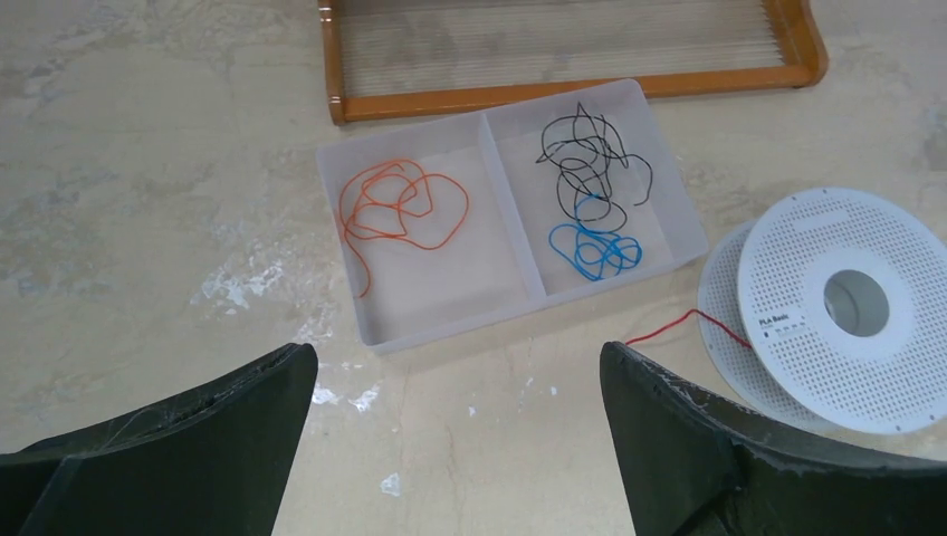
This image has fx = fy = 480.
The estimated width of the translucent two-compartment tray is 18.0 centimetres.
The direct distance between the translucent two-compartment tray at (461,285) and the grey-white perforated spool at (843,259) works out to 31.5 centimetres.
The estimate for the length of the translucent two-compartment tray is 29.5 centimetres.
